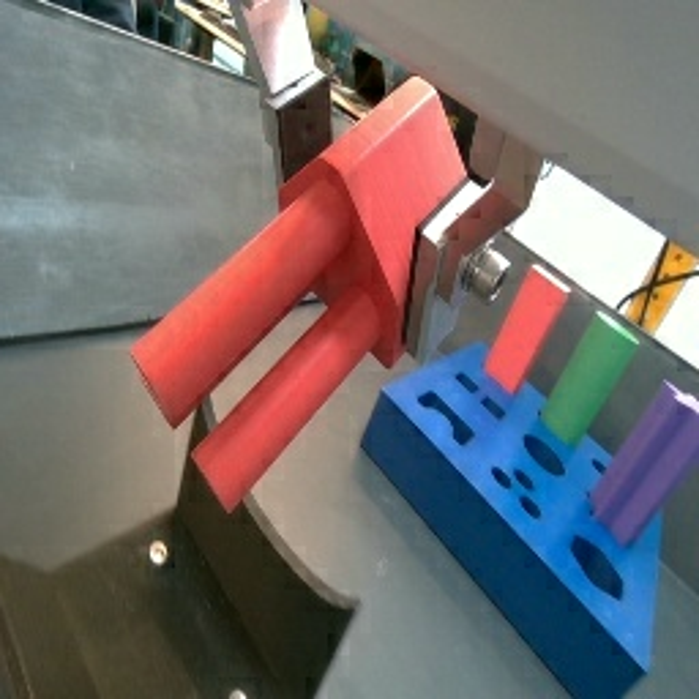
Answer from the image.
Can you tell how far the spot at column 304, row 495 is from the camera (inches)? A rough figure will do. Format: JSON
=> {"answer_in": 13}
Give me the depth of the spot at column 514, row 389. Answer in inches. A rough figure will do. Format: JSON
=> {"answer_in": 18}
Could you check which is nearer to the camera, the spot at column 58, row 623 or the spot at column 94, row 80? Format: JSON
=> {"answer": "spot at column 58, row 623"}
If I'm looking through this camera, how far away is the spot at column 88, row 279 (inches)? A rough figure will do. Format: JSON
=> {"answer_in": 14}
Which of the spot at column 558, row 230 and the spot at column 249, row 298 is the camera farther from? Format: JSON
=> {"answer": "spot at column 558, row 230"}
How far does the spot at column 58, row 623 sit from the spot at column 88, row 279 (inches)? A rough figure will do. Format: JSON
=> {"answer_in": 9}
